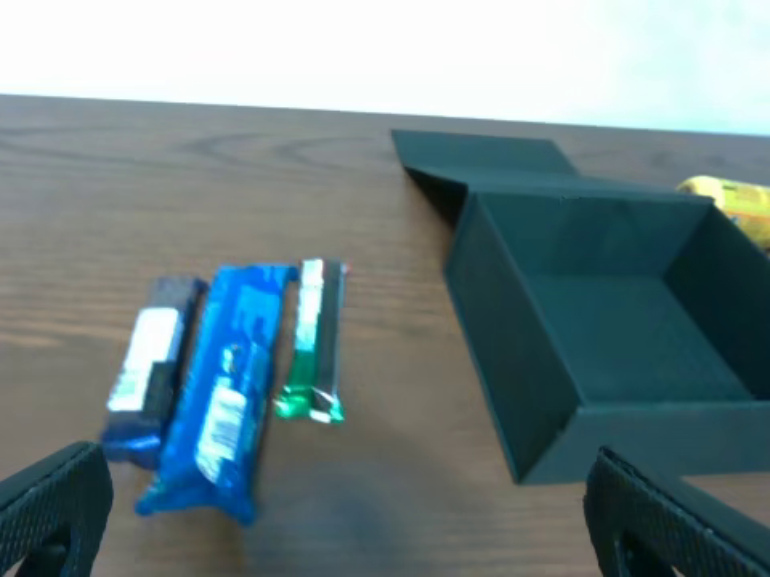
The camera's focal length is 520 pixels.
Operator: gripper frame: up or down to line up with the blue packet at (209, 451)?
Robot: down
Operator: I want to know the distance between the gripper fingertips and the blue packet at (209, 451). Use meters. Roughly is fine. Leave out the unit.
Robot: 0.16
